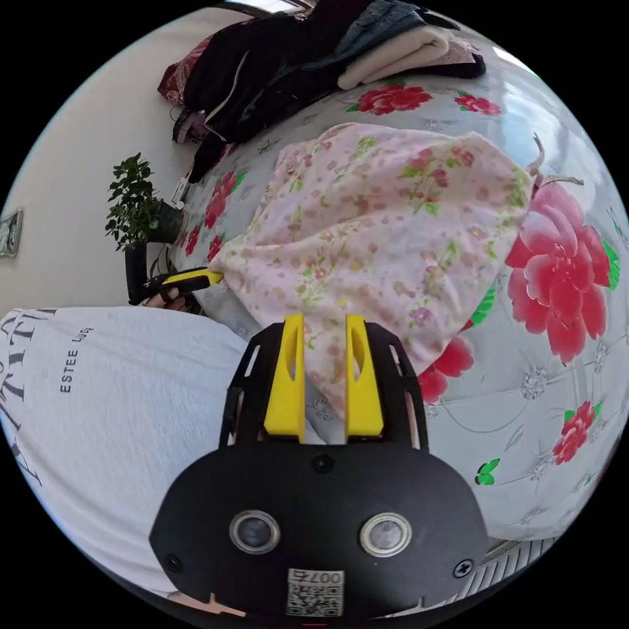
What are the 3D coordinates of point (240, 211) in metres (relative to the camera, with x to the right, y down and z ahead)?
(-0.220, -0.334, 0.484)

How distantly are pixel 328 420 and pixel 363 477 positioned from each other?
10.58 inches

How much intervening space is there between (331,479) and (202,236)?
906mm

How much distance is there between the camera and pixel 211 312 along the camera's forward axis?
543 millimetres

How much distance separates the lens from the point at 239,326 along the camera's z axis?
0.443 metres

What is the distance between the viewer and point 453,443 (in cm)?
16.9

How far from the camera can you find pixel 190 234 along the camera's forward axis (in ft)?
2.610

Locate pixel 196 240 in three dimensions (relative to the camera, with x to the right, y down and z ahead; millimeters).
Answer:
(-542, -373, 719)

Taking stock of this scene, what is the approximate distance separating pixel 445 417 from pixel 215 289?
635 mm

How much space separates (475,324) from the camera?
0.171m

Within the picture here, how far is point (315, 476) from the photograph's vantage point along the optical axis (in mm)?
41

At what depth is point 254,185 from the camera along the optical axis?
45.3cm

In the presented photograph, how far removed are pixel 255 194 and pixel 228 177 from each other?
31.7 cm

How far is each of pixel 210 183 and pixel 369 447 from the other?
115.3 centimetres

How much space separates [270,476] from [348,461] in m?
0.023

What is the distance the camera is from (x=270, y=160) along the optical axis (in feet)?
1.377

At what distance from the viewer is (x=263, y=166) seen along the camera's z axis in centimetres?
43.8

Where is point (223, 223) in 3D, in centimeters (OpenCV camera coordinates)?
(-31.5, -34.0, 55.3)
